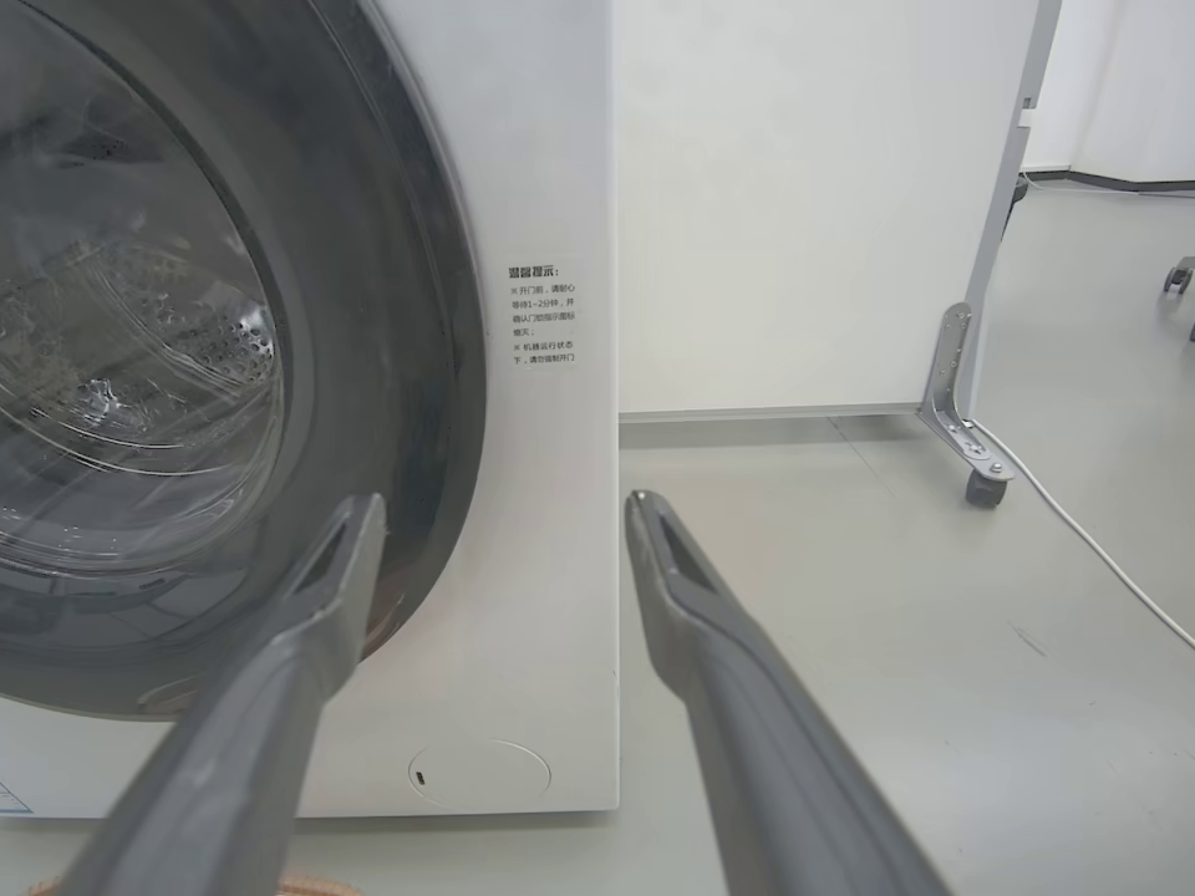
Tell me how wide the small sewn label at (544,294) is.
about 3.6 centimeters

